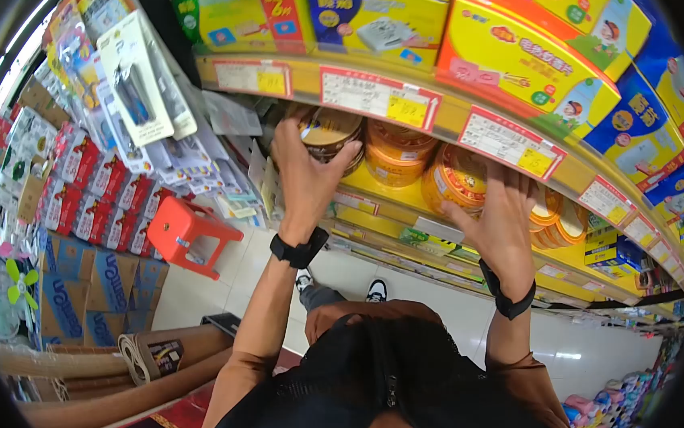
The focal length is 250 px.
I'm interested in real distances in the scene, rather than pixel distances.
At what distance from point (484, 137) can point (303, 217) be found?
230 millimetres

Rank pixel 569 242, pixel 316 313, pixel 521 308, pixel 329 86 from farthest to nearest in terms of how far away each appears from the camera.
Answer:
pixel 316 313 → pixel 569 242 → pixel 521 308 → pixel 329 86

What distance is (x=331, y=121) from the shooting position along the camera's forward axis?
1.062 feet

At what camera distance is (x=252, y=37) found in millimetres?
156

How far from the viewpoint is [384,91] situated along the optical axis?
0.168 meters

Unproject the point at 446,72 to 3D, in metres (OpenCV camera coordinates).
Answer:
(0.073, -0.097, 0.139)

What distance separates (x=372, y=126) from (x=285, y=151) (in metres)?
0.123

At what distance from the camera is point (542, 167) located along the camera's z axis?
156mm

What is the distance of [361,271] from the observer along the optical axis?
129.7 cm

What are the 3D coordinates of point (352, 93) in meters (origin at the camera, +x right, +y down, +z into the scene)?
(0.009, -0.095, 0.179)

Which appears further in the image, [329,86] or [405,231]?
[405,231]

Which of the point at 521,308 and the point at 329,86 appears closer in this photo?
the point at 329,86

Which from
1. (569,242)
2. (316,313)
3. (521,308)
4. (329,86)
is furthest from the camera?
(316,313)

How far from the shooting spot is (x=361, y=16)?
12.4 cm

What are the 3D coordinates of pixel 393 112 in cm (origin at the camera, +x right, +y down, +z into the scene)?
(4.1, -7.9, 18.0)

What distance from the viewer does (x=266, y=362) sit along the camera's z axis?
0.993ft

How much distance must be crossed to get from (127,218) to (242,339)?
1.204 metres

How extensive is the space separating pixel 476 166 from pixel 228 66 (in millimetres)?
323

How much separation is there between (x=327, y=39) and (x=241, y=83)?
101 mm

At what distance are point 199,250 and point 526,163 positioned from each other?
5.542 feet

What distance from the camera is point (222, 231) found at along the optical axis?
1.260 meters

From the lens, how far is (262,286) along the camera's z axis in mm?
315
